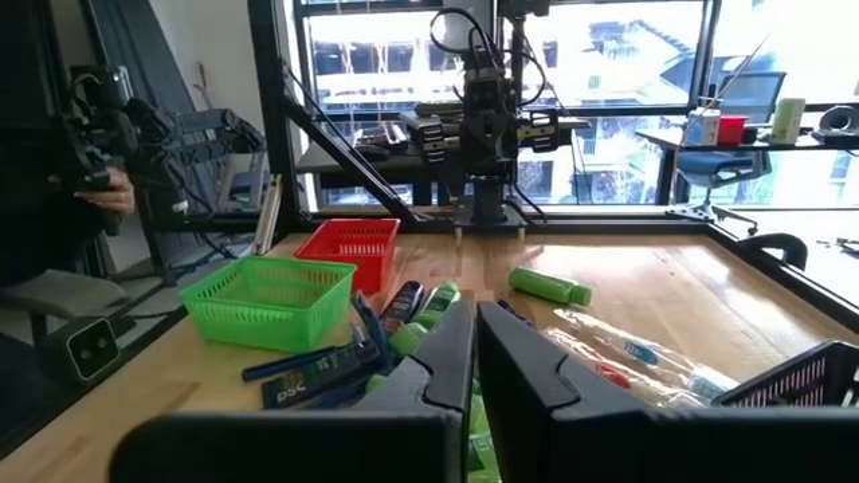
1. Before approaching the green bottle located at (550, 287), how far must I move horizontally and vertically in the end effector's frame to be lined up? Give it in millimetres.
Shift 120 millimetres to the right and 177 millimetres down.
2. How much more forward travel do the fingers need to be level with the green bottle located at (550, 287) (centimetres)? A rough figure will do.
Approximately 37 centimetres.
